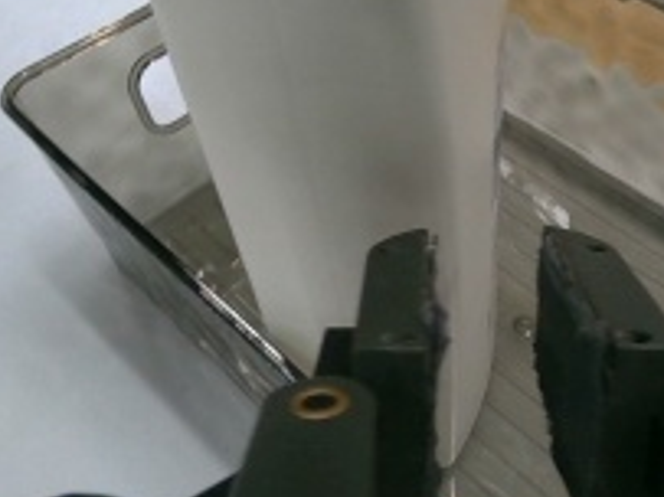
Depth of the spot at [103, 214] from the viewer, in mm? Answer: roughly 186mm
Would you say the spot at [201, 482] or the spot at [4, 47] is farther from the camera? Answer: the spot at [4, 47]
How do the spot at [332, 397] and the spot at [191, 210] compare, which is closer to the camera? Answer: the spot at [332, 397]
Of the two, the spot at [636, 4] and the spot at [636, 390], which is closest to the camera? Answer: the spot at [636, 390]
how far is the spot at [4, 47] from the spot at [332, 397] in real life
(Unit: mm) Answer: roughly 330mm
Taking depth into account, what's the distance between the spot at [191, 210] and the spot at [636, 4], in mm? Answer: roughly 164mm
